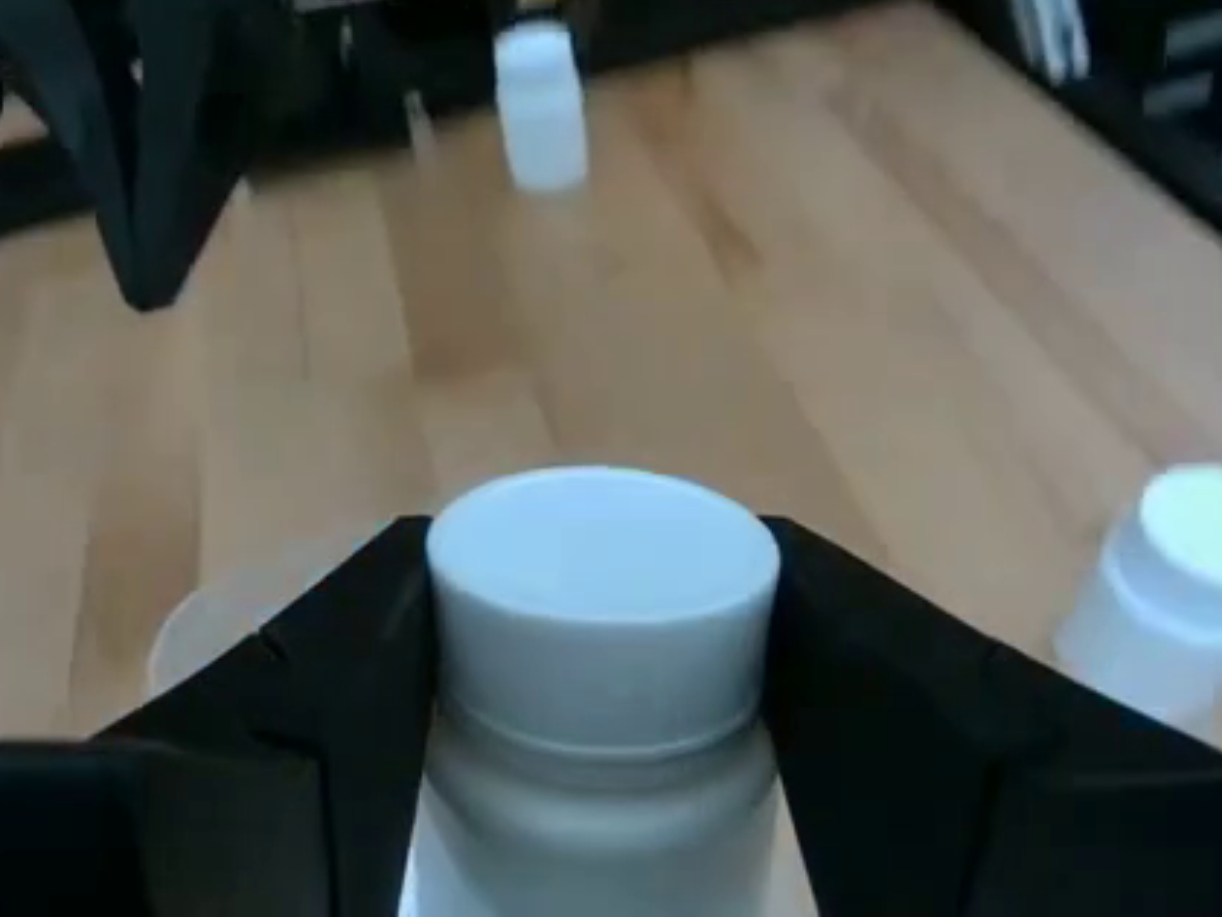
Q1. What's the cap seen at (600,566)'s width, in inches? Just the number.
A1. 1.2

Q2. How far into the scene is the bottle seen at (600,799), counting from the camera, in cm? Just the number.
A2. 8.9

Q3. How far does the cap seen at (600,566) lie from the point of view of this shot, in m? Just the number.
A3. 0.093

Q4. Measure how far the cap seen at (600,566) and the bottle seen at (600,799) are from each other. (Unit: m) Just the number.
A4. 0.022

